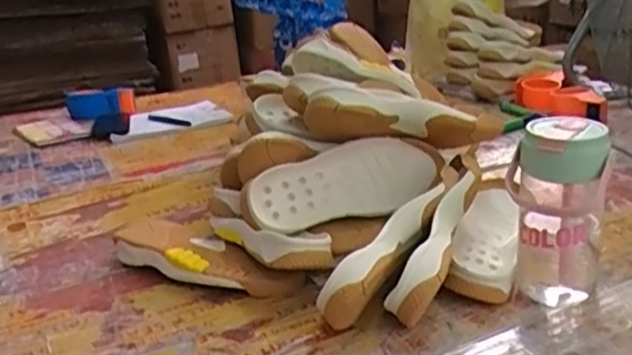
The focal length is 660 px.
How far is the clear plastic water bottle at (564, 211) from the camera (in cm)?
68.6
